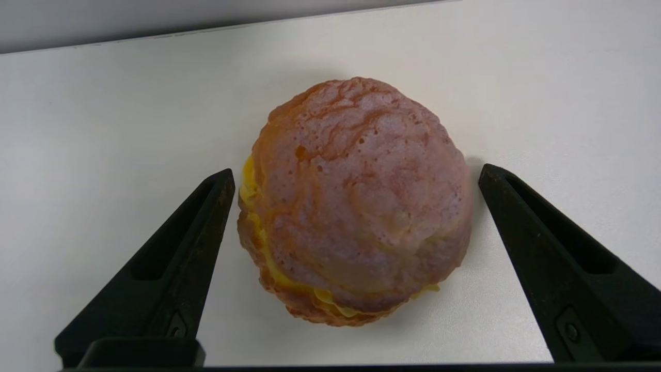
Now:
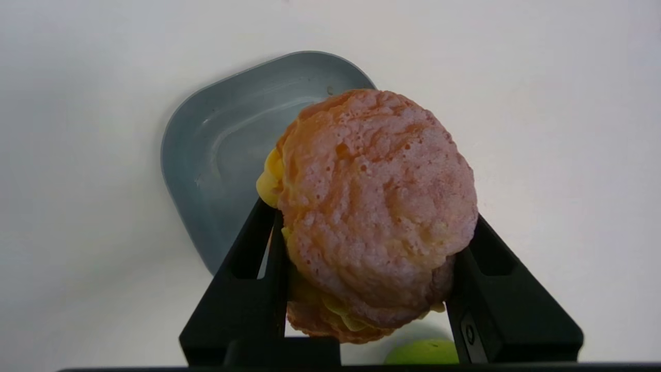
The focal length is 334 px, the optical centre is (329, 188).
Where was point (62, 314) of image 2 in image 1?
out of view
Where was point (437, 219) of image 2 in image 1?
moved
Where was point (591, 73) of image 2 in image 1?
out of view
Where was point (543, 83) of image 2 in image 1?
out of view
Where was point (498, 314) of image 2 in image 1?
on the gripper
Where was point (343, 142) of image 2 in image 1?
moved
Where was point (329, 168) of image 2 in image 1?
moved
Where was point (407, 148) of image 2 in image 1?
moved
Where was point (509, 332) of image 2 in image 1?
on the gripper
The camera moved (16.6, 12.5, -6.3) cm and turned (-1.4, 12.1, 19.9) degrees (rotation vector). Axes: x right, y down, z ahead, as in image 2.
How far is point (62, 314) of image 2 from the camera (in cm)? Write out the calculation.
Match in image 1: out of view, so can't triangulate
Depth by eye ≈ 21.0 cm
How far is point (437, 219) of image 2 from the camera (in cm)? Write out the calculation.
Match in image 1: it moved, so can't triangulate
Depth by eye ≈ 8.8 cm
